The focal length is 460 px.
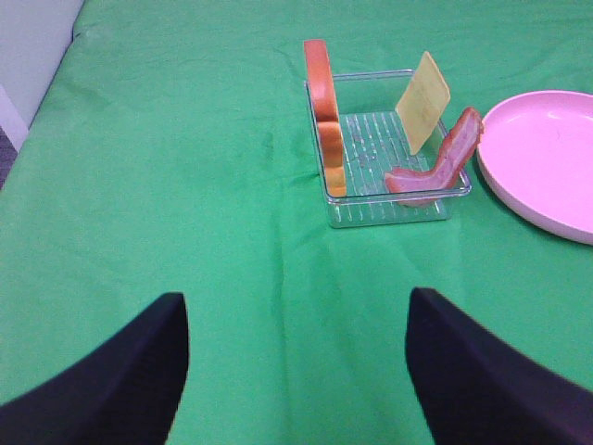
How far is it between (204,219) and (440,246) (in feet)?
0.753

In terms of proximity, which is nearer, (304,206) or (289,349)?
(289,349)

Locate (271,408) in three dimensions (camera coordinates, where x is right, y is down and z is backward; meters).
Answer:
(-0.017, 0.151, -0.338)

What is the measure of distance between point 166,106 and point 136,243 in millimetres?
209

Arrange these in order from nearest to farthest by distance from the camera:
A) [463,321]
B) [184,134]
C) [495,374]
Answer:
[495,374] < [463,321] < [184,134]

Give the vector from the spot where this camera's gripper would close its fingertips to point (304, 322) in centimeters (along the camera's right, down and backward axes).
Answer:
(0.8, 6.9, -26.1)

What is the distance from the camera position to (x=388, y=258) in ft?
1.387

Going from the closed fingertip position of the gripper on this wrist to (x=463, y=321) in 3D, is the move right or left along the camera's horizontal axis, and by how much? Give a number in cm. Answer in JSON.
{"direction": "right", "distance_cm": 3.6}

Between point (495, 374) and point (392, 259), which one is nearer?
point (495, 374)

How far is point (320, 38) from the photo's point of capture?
2.206 ft

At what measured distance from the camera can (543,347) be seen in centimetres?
36.7

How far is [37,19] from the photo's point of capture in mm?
578

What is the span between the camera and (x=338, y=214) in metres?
0.449

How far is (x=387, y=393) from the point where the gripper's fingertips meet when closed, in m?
0.259

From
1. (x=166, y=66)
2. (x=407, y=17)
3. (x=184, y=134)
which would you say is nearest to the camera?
(x=184, y=134)

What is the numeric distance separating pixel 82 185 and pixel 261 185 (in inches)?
7.44

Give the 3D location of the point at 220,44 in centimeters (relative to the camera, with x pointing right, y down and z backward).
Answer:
(-10.7, -22.9, -66.5)

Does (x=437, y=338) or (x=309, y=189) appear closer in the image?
(x=437, y=338)

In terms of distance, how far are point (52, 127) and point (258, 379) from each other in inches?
15.50

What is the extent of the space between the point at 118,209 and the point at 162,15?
39.3cm

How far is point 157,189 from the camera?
481mm

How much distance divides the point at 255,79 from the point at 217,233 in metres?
0.255

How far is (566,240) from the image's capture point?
0.434 metres

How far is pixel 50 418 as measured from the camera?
6.6cm

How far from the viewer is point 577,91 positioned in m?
0.584

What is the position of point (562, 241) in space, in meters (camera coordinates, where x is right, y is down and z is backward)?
(0.252, 0.037, -0.433)

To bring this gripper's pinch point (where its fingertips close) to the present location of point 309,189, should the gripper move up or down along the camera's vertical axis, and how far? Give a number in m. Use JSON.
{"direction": "up", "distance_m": 0.045}
